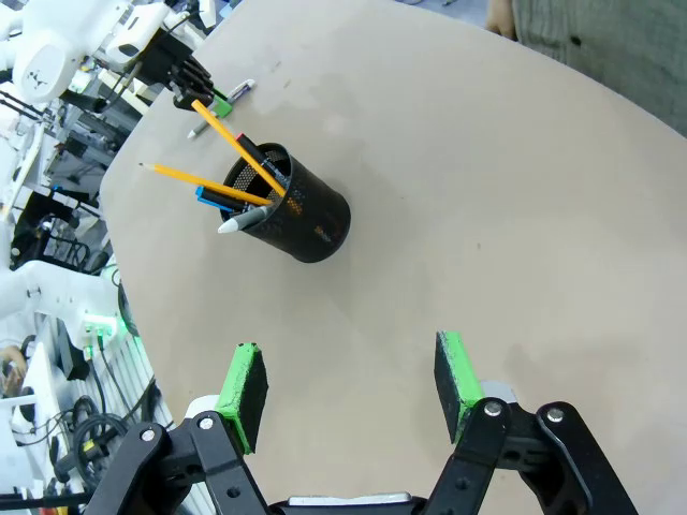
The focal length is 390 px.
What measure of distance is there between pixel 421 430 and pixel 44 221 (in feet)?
8.221

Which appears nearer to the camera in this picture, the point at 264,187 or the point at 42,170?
the point at 264,187

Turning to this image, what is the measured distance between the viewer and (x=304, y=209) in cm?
32.2

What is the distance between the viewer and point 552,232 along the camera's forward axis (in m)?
0.281

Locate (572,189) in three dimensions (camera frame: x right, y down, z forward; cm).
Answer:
(18.9, -6.4, 28.1)

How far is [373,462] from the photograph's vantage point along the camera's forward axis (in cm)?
30.2

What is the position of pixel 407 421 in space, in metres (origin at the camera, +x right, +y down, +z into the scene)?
(0.051, 0.127, 0.299)

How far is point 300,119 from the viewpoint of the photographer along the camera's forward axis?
456 millimetres

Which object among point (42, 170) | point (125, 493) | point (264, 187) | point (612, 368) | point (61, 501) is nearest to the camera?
point (125, 493)

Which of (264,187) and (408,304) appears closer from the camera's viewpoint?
(408,304)

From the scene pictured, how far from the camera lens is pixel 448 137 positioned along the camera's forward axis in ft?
1.149

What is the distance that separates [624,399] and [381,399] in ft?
0.650

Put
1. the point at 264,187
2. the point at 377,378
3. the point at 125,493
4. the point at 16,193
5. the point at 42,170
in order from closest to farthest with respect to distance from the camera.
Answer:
the point at 125,493 < the point at 377,378 < the point at 264,187 < the point at 16,193 < the point at 42,170

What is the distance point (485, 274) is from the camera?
0.301 metres

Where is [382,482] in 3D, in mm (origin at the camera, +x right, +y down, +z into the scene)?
(32, 182, 293)

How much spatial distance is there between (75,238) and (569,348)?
306.2 cm

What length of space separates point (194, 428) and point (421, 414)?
239 millimetres

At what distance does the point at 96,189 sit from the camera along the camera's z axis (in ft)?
8.193

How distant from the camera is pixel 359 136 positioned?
1.321 ft

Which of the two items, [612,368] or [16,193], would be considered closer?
[612,368]

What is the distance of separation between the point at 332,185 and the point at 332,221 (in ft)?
0.214

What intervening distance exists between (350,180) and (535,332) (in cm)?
23.1

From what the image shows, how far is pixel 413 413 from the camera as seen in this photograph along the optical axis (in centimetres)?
29.9
